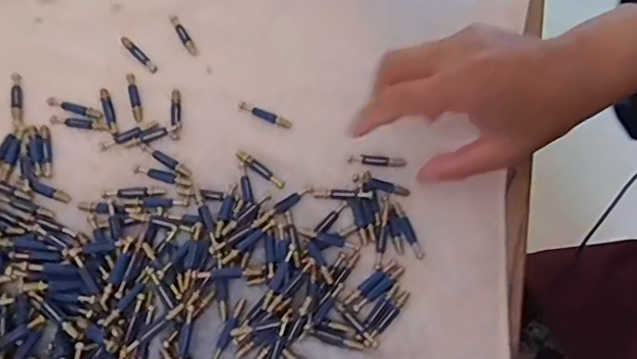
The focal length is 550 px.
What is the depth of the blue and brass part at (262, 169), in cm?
36.9
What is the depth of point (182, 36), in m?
0.421
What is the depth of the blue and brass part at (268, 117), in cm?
38.9
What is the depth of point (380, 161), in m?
0.375
